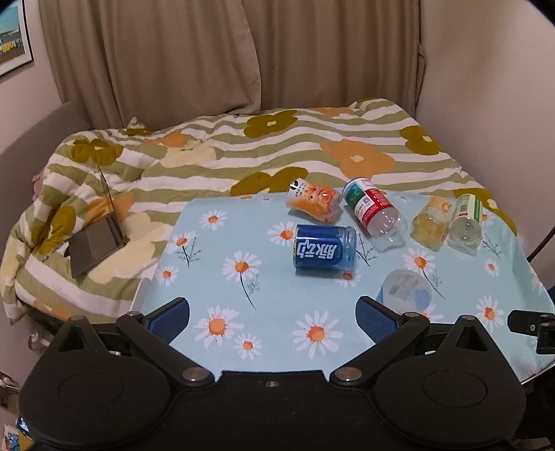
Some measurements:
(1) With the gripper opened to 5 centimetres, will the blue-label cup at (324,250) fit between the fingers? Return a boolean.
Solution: False
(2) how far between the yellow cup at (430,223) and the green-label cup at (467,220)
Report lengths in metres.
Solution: 0.077 metres.
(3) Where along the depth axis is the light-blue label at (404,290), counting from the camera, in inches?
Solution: 10.6 inches.
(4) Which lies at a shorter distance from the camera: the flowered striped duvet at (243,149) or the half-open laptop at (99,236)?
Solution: The half-open laptop.
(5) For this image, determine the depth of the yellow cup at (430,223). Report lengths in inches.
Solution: 14.3 inches.
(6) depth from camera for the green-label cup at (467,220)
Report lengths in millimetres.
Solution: 350 millimetres.
